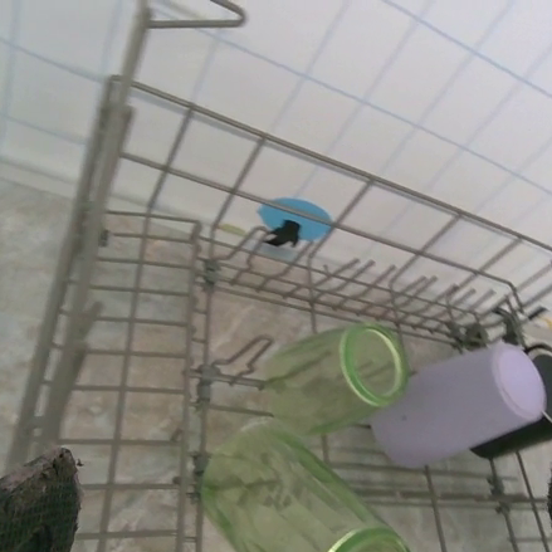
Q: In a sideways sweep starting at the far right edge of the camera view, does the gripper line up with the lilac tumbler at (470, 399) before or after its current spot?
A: before
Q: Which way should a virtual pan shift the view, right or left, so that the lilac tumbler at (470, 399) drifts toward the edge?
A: left
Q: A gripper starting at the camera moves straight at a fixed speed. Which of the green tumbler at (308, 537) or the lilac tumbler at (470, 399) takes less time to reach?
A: the green tumbler
